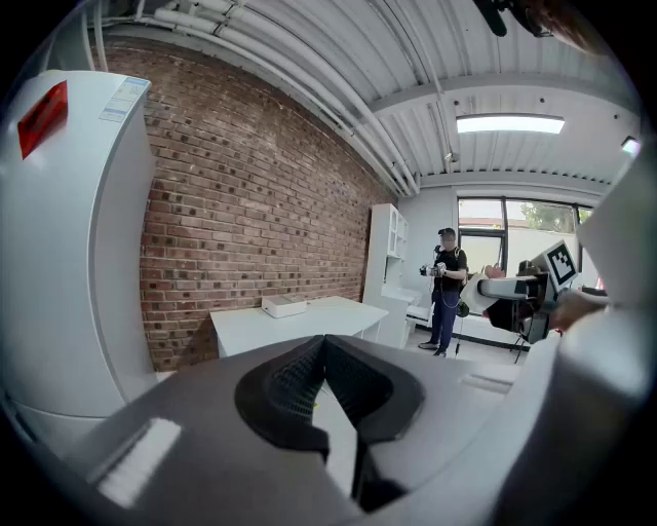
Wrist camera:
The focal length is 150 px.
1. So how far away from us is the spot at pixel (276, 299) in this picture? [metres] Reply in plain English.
The camera sees the spot at pixel (276, 299) at a depth of 1.015 metres.
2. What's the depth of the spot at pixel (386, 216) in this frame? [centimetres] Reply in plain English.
From where the picture was taken, the spot at pixel (386, 216) is about 188.1 centimetres away.
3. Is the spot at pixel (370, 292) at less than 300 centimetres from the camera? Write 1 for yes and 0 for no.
1
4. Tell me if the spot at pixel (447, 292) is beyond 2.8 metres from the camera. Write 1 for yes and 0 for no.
0
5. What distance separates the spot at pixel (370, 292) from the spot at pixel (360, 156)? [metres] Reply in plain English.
The distance from the spot at pixel (370, 292) to the spot at pixel (360, 156) is 1.845 metres.
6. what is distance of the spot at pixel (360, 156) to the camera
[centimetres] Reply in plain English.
Seen from the camera, the spot at pixel (360, 156) lies at a depth of 186.0 centimetres.
